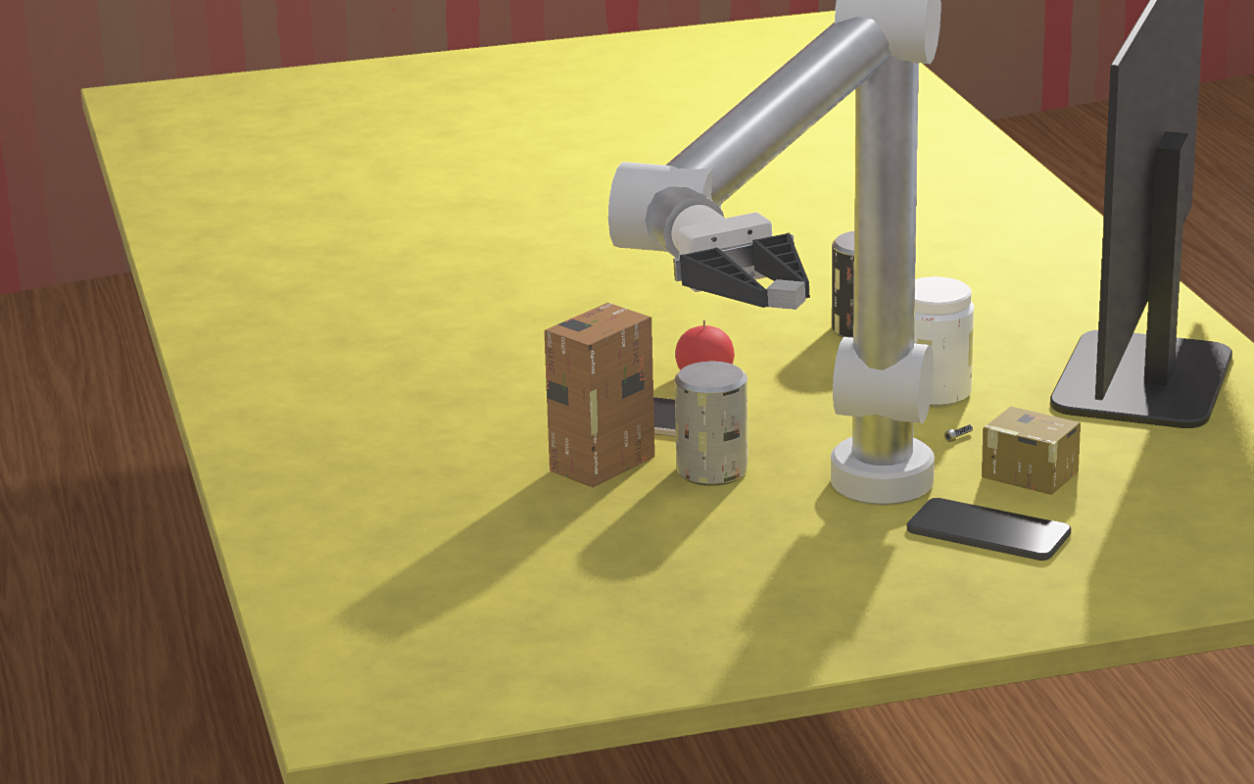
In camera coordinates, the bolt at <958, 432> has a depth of 3.0 m.
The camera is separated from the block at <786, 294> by 2.4 m.
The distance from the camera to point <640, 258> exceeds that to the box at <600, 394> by 0.6 m.
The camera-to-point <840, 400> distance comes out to 2.9 m.
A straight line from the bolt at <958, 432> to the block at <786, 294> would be 0.7 m long.
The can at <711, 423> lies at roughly 2.9 m from the camera.
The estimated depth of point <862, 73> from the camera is 2.7 m.
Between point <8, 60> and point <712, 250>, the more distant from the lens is point <8, 60>.
